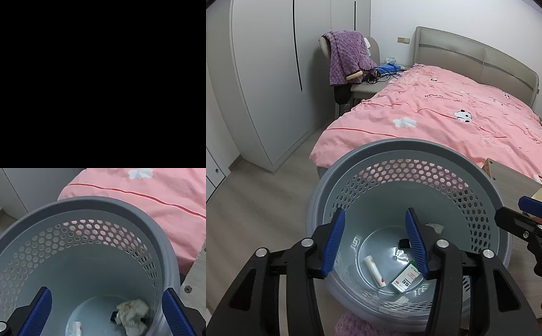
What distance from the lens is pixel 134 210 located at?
222 mm

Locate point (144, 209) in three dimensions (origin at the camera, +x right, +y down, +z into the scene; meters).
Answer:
(0.086, -0.087, 0.378)

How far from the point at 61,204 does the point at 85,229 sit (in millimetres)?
57

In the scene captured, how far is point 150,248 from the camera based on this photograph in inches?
8.36

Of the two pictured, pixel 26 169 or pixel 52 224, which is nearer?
pixel 52 224

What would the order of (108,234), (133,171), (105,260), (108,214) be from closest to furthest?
1. (108,214)
2. (108,234)
3. (105,260)
4. (133,171)

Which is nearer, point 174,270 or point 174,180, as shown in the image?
point 174,270

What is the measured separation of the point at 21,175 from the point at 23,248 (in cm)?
100.3

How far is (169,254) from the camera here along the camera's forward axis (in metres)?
0.174

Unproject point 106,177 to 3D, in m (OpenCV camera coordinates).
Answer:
(0.010, -0.211, 0.507)

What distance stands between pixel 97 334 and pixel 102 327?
0.022 meters

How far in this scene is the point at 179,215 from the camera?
1.137 feet

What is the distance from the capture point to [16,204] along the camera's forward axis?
1.235 m

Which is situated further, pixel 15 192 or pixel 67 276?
pixel 15 192

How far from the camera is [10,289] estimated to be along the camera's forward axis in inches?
11.04

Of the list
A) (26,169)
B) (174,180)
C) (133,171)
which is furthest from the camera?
(26,169)

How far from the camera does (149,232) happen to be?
0.201 metres

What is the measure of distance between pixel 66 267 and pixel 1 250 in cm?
13.0

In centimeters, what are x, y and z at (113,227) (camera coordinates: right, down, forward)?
(1.5, -3.6, 27.4)

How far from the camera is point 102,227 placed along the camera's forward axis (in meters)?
0.287

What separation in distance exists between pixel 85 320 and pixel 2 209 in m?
1.586

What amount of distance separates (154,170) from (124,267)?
0.269m

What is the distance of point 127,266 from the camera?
316mm
